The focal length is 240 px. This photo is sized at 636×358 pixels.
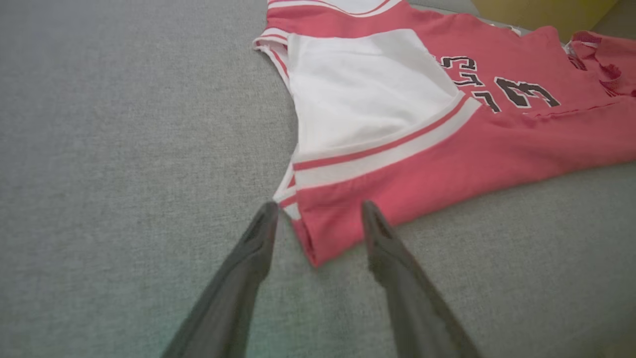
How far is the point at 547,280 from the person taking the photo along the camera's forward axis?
14.1cm

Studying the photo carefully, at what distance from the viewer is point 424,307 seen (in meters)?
0.063

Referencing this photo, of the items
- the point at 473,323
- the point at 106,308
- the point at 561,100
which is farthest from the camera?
the point at 561,100

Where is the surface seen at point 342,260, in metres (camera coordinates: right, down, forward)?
(0.012, 0.036, 0.121)

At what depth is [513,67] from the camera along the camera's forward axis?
0.256 metres

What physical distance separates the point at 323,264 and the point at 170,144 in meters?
0.105

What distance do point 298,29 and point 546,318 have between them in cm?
26.6

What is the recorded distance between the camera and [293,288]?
0.363ft

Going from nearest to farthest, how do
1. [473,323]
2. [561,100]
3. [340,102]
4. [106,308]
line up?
1. [106,308]
2. [473,323]
3. [340,102]
4. [561,100]

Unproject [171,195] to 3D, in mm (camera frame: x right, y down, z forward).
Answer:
(-73, 3, 119)

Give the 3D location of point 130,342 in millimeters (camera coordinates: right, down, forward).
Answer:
(-72, 59, 90)

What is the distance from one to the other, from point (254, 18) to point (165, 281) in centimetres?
23.5

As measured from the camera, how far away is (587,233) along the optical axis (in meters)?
0.166

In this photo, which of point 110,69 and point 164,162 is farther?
point 110,69

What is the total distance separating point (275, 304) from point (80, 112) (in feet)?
0.504

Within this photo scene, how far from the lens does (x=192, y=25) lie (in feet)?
0.655

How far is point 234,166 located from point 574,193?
25.1cm

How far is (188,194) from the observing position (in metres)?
0.120

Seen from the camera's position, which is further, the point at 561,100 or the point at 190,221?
the point at 561,100

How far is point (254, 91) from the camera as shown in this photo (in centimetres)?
16.5

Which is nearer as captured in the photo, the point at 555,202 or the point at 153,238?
the point at 153,238

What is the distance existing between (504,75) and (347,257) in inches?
10.15

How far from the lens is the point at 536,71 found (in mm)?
263
